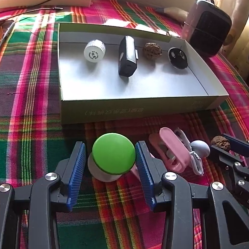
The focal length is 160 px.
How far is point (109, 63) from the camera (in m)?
0.22
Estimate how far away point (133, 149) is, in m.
0.12
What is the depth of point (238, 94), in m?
0.29
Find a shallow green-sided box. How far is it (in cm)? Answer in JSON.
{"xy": [136, 108], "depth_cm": 15.3}
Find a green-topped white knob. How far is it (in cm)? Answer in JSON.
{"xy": [113, 154], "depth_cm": 11.2}
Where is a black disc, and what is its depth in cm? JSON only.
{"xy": [178, 57], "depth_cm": 25.6}
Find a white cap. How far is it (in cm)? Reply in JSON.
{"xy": [94, 50], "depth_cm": 19.8}
